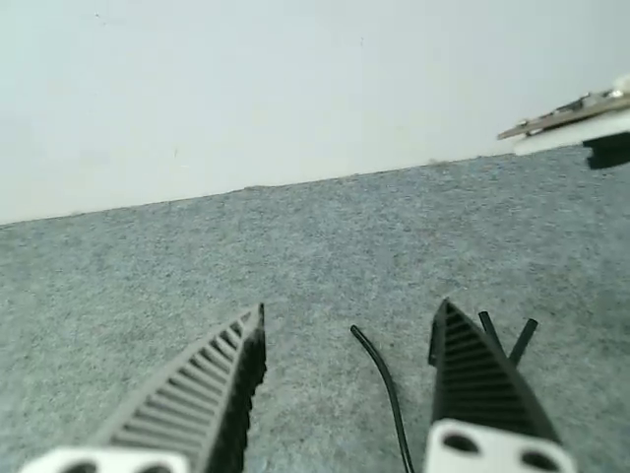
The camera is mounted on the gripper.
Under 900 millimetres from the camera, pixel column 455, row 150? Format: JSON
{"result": true}
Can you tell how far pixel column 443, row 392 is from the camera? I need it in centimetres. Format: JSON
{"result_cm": 9.2}
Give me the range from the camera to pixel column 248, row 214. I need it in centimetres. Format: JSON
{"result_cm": 42.3}
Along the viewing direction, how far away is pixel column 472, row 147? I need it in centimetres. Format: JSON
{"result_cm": 43.6}
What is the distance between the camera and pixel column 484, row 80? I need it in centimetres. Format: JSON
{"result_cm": 39.9}
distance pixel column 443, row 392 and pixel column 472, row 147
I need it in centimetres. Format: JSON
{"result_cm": 38.6}
